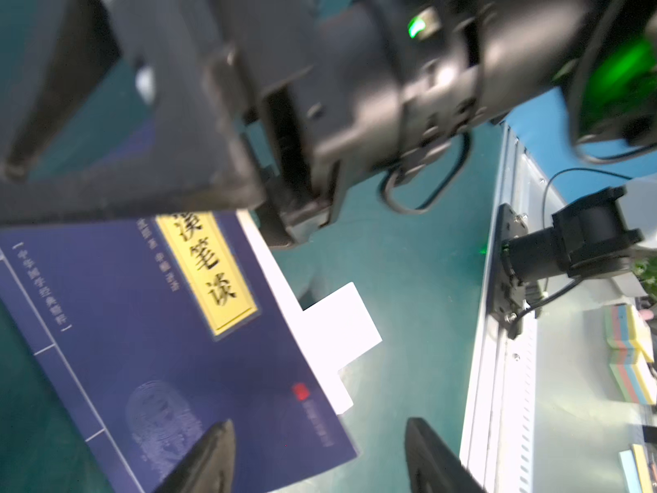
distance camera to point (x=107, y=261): 14.0 cm
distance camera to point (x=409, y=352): 27.2 cm
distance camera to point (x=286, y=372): 12.8 cm
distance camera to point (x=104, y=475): 13.8 cm
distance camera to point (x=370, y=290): 26.7 cm
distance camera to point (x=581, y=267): 34.3 cm
